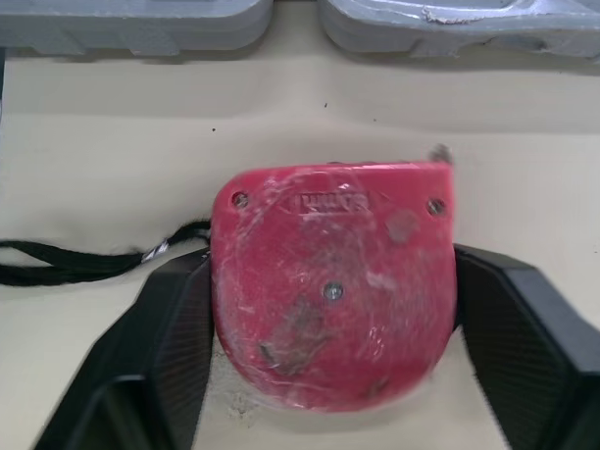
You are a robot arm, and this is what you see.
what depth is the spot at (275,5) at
Roughly 0.114m.

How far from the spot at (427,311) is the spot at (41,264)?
My estimate is 0.098m.

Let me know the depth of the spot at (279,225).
0.086m, roughly.

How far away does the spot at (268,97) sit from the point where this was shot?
0.110m from the camera.

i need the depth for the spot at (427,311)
About 0.085m.

